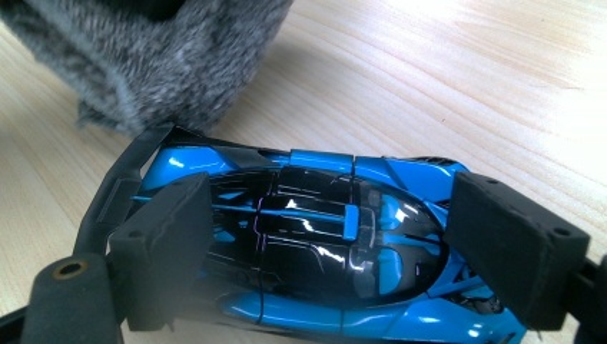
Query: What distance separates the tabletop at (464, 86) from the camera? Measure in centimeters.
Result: Its depth is about 16.5 centimeters.
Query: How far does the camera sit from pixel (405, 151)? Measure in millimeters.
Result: About 147 millimeters from the camera.
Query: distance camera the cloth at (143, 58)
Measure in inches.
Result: Estimated at 4.4 inches.
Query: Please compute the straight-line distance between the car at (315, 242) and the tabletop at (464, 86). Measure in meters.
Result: Looks like 0.128 meters.
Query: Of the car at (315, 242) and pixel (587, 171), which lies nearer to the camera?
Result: It's the car at (315, 242).
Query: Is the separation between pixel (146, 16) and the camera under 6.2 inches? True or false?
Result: true
